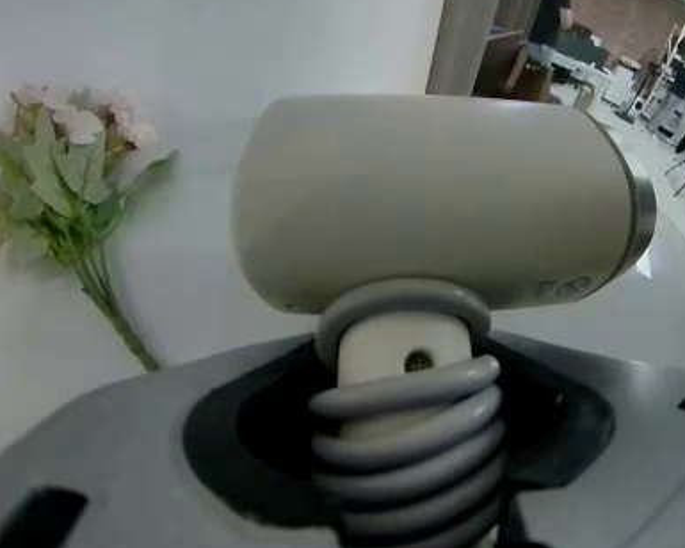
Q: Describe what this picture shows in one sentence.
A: A gripper with a grey coil wrapped around its middle is next to a beige cylindrical object on a white surface, with a bunch of pale pink flowers to the left and a room in the background.
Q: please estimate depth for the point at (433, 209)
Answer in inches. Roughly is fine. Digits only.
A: 3
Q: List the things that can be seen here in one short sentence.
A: There is a beige cylindrical object, a grey coil, a bunch of flowers, a white surface, part of a gripper, and some furniture and a person in the background.
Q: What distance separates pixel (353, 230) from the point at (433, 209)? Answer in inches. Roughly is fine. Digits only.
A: 1
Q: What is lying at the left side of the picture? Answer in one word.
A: Flowers
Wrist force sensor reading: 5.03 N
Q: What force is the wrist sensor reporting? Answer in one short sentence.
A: The wrist sensor is reporting a force of 5.03 N.
